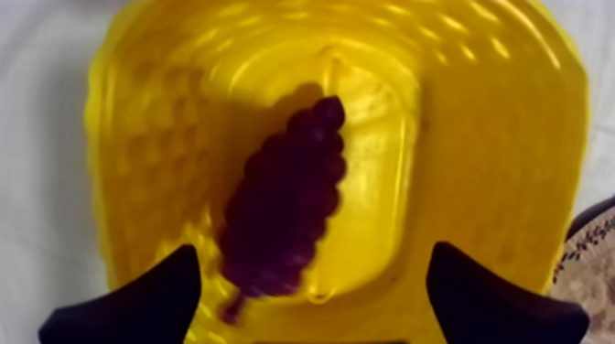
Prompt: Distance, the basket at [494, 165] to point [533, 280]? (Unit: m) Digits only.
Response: 0.062

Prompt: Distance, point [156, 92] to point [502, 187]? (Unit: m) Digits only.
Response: 0.168

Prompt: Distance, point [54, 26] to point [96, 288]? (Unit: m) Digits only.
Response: 0.217

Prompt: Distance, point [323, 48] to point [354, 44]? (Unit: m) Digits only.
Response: 0.019

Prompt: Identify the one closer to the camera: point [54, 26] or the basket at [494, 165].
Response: basket at [494, 165]

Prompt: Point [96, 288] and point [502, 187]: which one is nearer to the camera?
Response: point [502, 187]

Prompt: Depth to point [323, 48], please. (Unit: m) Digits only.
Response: 0.203

